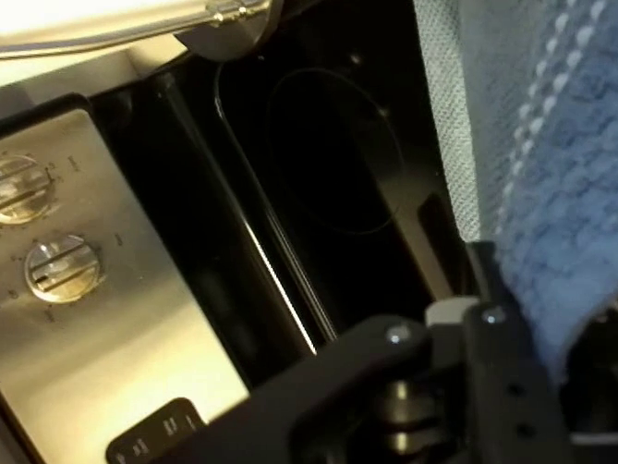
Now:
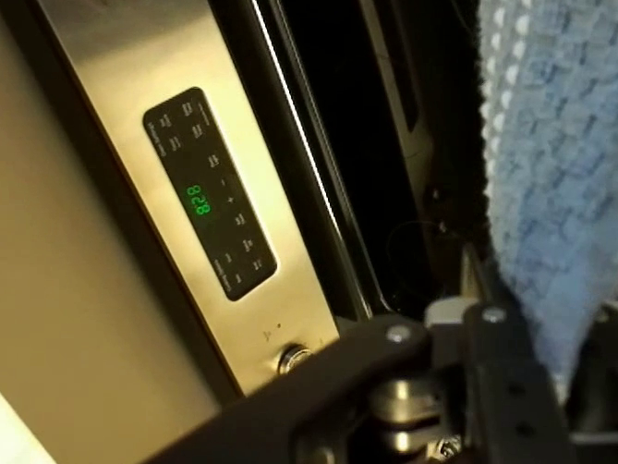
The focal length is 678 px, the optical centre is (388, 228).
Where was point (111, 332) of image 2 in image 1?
out of view
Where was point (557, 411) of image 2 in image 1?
on the gripper
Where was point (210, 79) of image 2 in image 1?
[198, 382]
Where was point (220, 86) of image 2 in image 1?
[212, 388]
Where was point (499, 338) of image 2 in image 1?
on the gripper
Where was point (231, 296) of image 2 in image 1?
out of view
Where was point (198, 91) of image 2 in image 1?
[182, 400]
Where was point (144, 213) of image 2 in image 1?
out of view
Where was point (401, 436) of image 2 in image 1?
moved
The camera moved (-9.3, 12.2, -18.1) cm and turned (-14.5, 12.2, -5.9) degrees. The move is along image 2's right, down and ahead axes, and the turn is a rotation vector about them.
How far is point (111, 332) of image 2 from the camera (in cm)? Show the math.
Match in image 1: out of view, so can't triangulate
Estimated depth ≈ 76.4 cm
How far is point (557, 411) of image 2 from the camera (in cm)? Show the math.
Match in image 1: it moves with the camera, so can't triangulate
Estimated depth ≈ 9.3 cm
